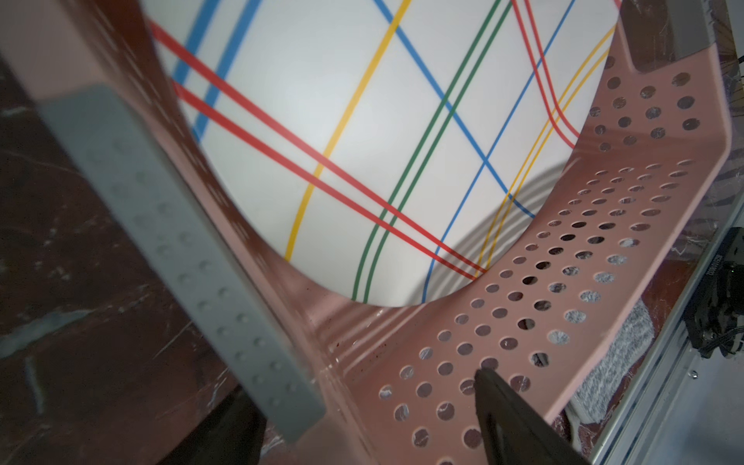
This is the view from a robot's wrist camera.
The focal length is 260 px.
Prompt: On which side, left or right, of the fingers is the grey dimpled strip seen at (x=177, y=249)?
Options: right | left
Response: left

